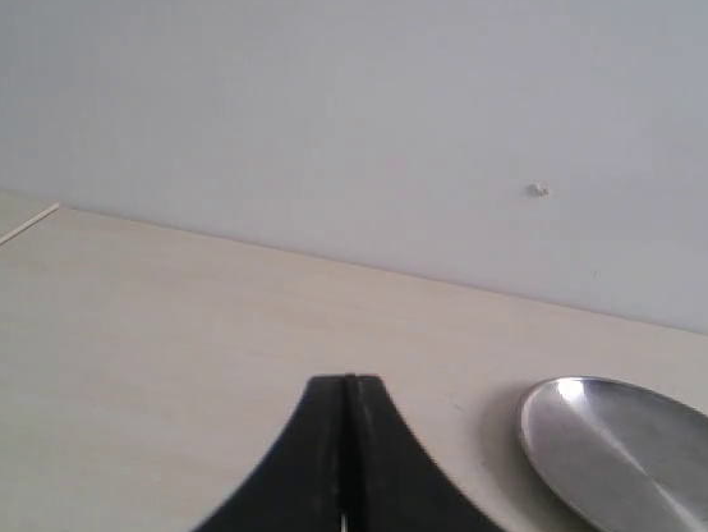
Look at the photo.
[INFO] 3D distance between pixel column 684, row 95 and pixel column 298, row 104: 37.0 cm
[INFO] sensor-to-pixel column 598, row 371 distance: 59.8 cm
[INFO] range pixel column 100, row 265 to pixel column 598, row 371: 48.6 cm
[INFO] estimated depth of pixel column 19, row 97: 66.7 cm
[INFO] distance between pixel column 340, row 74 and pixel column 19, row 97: 34.6 cm
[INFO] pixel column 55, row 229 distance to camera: 66.4 cm
